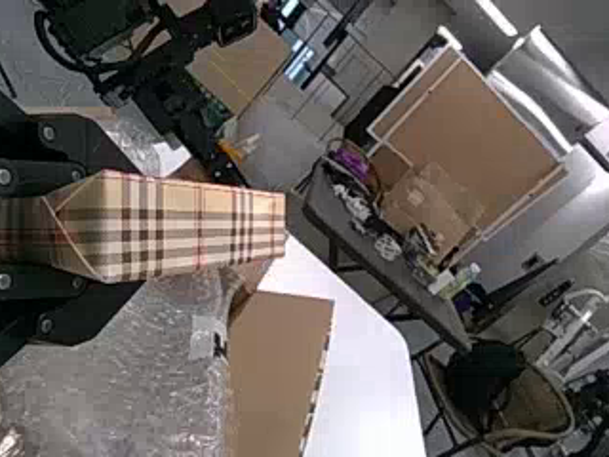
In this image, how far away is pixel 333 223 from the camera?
131.0 cm

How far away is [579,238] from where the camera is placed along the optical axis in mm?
4094

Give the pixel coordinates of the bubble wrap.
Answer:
(117, 358)

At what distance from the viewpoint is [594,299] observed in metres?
3.000

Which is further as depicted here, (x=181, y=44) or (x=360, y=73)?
(x=360, y=73)

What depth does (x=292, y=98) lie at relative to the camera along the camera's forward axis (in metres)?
5.295

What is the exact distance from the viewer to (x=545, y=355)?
306.3cm

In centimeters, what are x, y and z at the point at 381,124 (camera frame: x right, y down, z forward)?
(60.4, -81.3, 321.8)

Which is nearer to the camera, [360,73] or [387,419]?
[387,419]

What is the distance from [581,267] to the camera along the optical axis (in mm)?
4058

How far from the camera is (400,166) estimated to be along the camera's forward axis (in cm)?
336.8

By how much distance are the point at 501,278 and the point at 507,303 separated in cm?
48.5

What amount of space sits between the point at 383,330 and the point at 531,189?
320.3cm

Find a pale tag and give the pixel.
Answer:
(206, 337)

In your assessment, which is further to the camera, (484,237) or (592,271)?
(592,271)

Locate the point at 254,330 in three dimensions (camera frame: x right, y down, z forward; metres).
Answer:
(-0.039, 0.079, 0.322)

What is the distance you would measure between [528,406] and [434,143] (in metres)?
2.062

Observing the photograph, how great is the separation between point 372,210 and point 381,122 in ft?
5.796

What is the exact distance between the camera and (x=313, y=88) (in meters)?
5.714
